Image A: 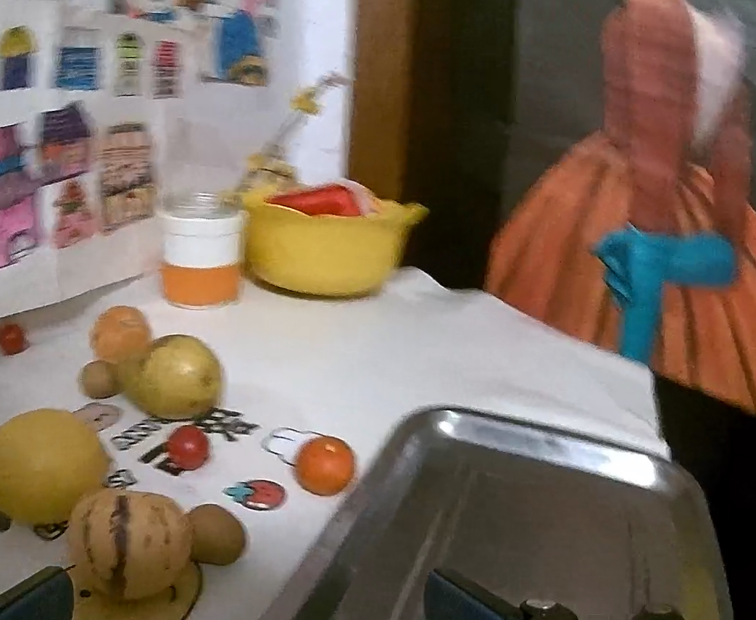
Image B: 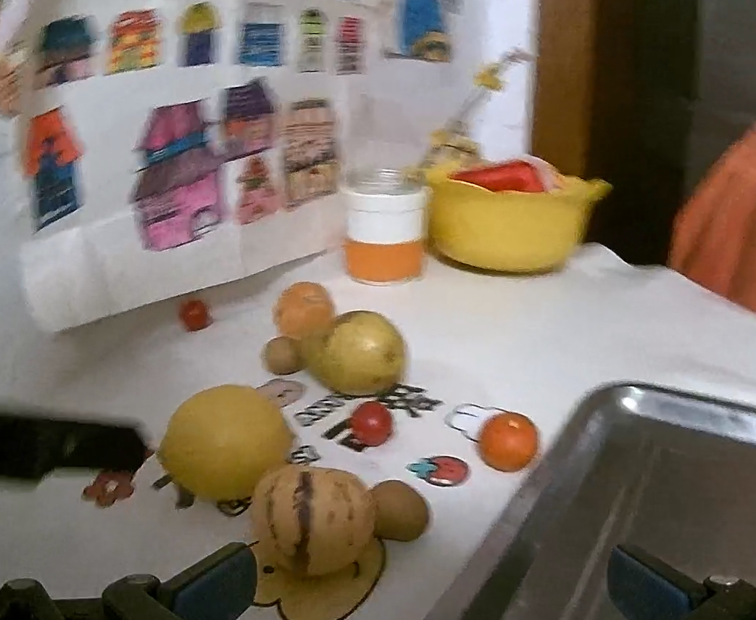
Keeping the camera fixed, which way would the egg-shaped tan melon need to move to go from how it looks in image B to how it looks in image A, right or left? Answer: left
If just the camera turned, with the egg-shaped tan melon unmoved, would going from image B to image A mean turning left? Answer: no
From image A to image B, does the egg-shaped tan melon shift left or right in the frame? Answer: right
